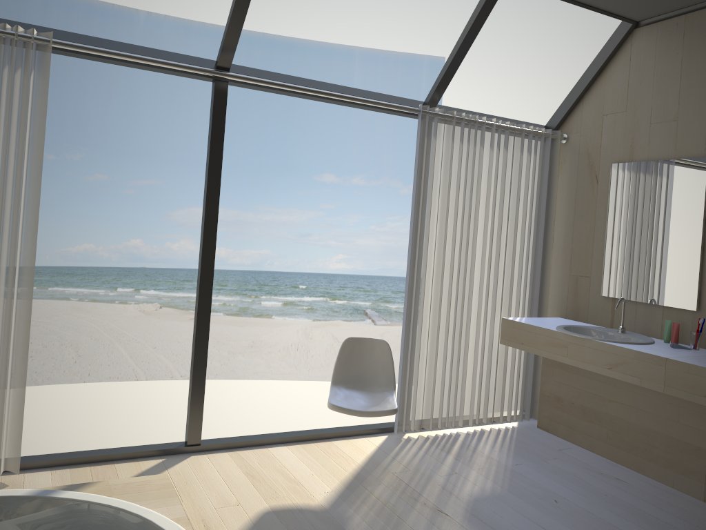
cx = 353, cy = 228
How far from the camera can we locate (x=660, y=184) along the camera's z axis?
3.68 metres

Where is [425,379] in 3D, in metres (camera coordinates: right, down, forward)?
(0.47, 0.98, 3.98)

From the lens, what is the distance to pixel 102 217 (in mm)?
12653

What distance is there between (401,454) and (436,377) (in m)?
0.61

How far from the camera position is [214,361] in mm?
13625

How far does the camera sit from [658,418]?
347cm

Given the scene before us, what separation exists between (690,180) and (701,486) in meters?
1.67

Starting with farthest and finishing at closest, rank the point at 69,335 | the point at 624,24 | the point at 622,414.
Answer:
the point at 69,335 > the point at 624,24 > the point at 622,414

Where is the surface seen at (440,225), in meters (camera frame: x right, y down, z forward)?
(0.57, -0.02, 3.97)

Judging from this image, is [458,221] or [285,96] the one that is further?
[285,96]

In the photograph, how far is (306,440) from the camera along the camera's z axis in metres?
3.66

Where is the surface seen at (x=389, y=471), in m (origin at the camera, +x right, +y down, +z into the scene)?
(0.20, 1.31, 3.30)

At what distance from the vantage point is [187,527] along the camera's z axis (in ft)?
7.54

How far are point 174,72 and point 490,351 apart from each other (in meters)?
2.67

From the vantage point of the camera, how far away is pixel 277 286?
45.8 feet

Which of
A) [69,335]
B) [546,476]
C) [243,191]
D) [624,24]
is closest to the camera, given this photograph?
[546,476]

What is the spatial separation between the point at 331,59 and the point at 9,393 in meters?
12.3

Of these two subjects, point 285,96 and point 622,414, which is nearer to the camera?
point 622,414

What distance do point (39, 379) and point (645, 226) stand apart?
12.0 meters

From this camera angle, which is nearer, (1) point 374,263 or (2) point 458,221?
(2) point 458,221

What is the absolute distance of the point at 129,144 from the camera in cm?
1285

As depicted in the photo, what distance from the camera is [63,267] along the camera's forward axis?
485 inches

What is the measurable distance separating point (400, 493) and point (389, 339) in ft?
37.8
